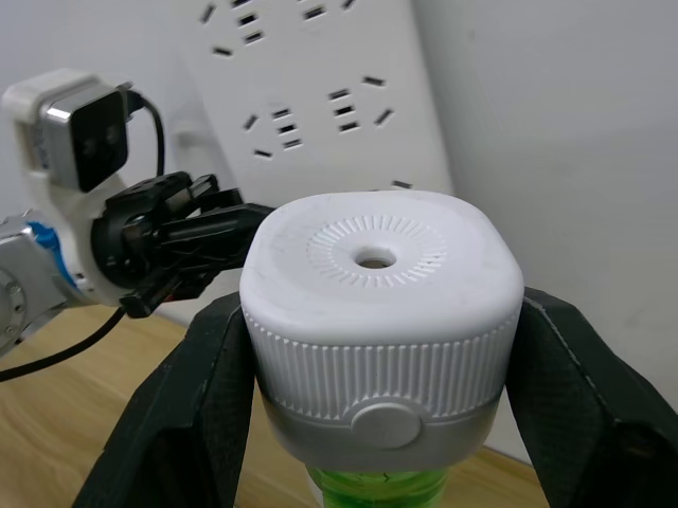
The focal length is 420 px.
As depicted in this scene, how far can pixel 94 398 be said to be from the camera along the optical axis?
0.430m

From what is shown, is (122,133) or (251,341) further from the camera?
(122,133)

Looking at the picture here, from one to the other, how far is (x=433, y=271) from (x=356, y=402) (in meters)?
0.028

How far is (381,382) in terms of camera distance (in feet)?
0.231

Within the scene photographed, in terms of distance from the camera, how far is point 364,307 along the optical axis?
7.0 cm

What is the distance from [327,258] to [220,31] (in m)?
0.128

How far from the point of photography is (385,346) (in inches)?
2.68

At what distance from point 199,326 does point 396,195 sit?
0.201 feet

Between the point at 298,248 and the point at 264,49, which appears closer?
the point at 298,248

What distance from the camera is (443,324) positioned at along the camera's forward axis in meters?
0.068

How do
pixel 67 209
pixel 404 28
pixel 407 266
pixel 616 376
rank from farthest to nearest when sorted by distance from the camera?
pixel 67 209
pixel 404 28
pixel 407 266
pixel 616 376

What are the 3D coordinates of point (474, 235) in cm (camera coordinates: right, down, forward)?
(3.0, -0.4, 9.1)

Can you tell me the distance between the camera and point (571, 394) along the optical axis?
65 millimetres

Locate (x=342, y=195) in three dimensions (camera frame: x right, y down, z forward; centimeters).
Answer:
(0.1, -1.6, 11.2)

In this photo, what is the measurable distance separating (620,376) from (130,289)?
219 mm

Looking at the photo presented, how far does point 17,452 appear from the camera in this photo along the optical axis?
395 millimetres

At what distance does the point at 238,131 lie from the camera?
7.45 inches

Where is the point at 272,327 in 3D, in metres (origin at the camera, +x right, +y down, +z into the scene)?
(-0.012, 0.013, 0.071)

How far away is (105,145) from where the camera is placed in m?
0.187

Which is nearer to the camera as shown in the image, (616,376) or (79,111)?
(616,376)

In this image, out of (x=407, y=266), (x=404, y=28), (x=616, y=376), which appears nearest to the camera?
(x=616, y=376)

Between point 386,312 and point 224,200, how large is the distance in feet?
0.622

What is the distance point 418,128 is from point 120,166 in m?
0.146
